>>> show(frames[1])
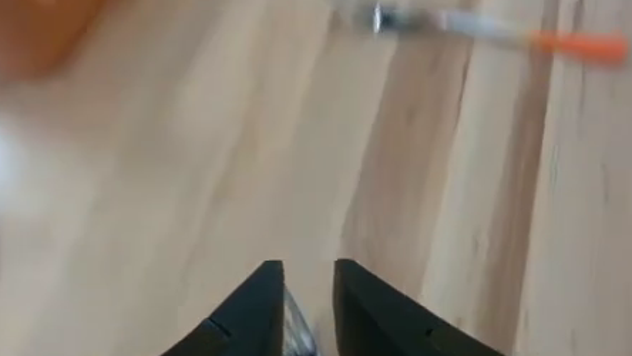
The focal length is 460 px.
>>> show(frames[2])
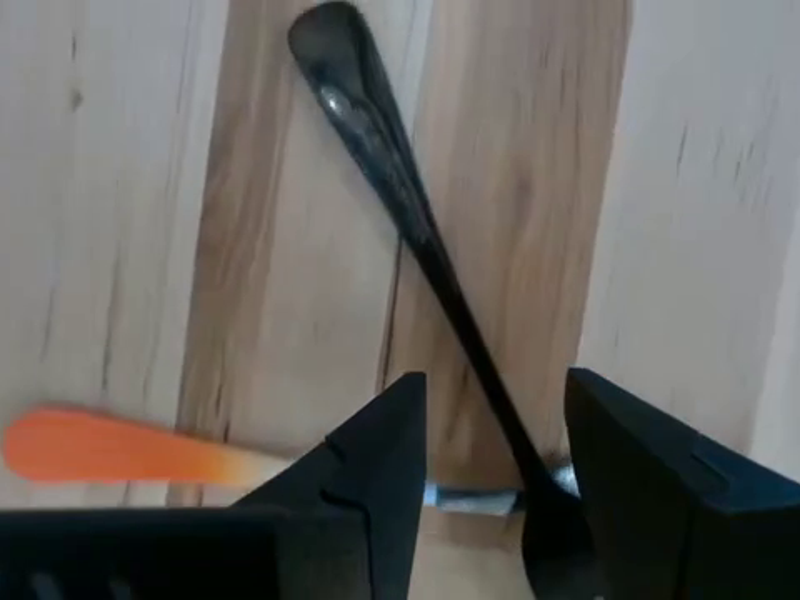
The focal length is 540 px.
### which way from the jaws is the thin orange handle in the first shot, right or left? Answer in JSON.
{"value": "right"}

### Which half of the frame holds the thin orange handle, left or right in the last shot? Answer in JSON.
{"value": "left"}

